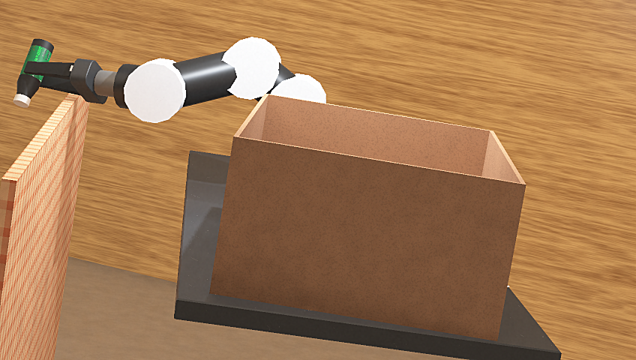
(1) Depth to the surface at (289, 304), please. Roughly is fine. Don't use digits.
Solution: Two hundred thirteen centimetres.
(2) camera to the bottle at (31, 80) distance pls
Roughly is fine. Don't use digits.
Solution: Two hundred ninety-one centimetres.
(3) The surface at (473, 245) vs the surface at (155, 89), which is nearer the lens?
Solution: The surface at (473, 245).
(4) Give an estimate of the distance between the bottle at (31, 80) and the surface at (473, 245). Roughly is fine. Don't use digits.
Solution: One hundred thirteen centimetres.
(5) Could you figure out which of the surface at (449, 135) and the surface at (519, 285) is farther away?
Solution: The surface at (519, 285).
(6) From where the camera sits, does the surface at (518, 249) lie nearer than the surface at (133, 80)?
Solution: No.
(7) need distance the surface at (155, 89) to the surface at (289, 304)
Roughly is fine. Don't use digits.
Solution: Seventy-eight centimetres.
